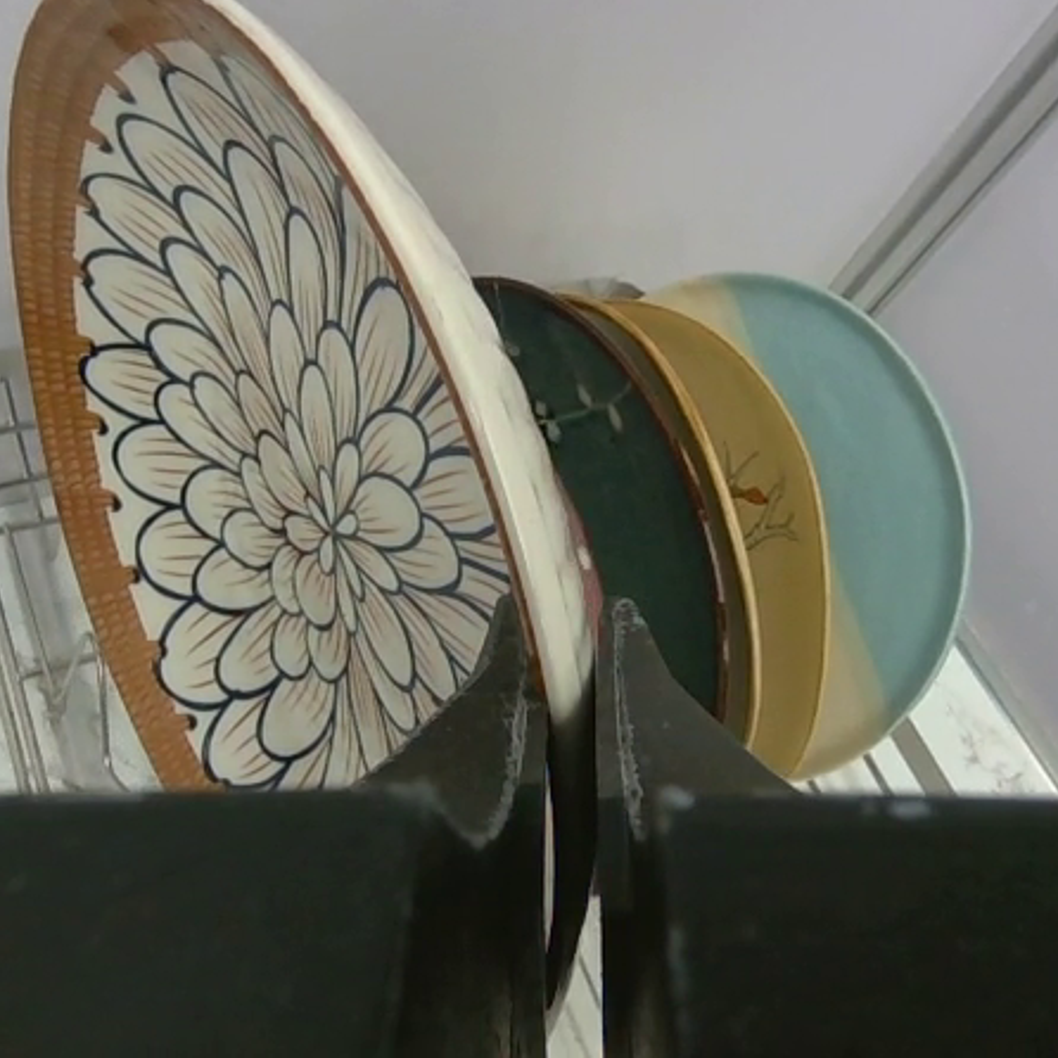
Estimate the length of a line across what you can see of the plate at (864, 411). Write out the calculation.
Real size: about 17.3 cm
Edges: (767, 276), (907, 712)
Size in the image = sqrt((907 - 767)^2 + (712 - 276)^2) = 458 px
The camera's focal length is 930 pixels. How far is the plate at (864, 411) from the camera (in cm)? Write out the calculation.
Distance = focal length * real size / size in the image = 930 * 17.3 / 458 = 35.1 cm
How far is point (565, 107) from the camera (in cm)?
35.4
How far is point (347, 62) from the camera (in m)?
0.287
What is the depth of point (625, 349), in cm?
27.4
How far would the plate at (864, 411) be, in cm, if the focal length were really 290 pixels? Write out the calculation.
Distance = focal length * real size / size in the image = 290 * 17.3 / 458 = 11.0 cm
